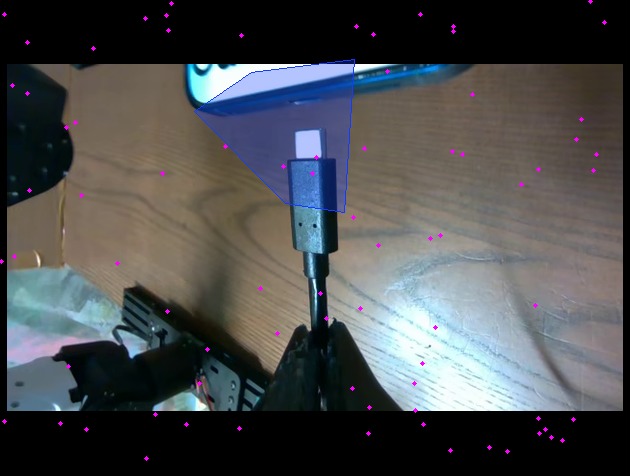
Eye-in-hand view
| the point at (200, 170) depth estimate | 41.3 centimetres |
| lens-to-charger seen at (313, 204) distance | 8.4 centimetres |
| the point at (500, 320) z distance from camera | 22.2 centimetres |
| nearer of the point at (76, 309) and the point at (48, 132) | the point at (48, 132) |
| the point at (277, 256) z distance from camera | 34.1 centimetres |
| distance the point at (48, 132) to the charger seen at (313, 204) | 16.5 centimetres |
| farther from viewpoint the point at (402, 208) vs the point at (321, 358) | the point at (402, 208) |
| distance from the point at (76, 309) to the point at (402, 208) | 91.0 centimetres |
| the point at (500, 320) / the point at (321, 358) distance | 19.9 centimetres |
